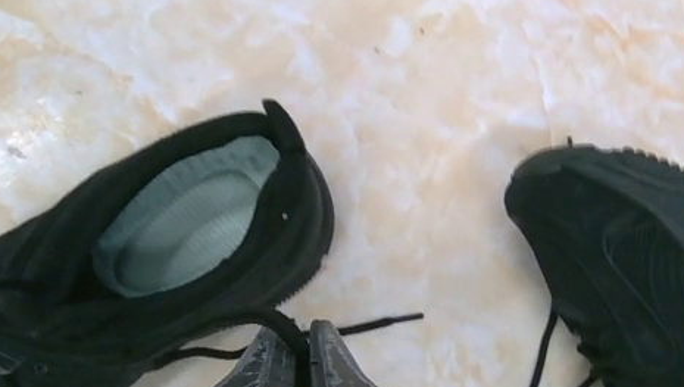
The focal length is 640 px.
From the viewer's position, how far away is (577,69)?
0.391m

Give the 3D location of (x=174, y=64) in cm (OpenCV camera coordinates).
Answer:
(-9.1, -7.0, 34.8)

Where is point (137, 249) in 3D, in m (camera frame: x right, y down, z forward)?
(-0.082, 0.022, 0.250)

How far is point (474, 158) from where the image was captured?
366 mm

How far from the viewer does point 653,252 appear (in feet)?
0.862

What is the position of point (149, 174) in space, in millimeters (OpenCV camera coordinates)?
(-75, -7, 245)

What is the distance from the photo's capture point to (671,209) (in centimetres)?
26.2

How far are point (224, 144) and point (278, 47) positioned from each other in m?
0.129

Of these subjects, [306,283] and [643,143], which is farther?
[643,143]

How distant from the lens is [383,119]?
362 mm

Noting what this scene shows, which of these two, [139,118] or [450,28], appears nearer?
[139,118]

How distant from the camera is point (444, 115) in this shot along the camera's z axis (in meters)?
0.369

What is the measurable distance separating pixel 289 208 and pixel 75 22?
0.188 metres

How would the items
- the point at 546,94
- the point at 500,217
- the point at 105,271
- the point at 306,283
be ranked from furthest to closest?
the point at 546,94 > the point at 500,217 > the point at 306,283 > the point at 105,271

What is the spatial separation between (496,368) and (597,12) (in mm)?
226

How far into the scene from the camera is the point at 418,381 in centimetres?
33.0

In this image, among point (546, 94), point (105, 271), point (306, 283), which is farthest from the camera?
point (546, 94)

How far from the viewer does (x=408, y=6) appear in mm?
381

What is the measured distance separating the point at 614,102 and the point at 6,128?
34.2 cm

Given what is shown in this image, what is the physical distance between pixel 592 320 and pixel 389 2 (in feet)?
0.688

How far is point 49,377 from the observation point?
0.217 meters

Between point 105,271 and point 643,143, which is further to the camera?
point 643,143

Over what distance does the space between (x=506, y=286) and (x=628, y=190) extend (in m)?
0.103
